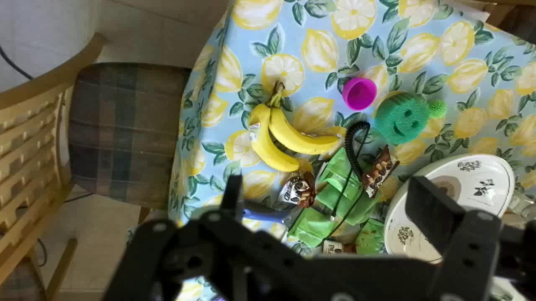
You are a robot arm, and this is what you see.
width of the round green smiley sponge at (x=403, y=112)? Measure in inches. Around 3.8 inches
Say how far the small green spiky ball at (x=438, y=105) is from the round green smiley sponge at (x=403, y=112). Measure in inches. Around 4.0 inches
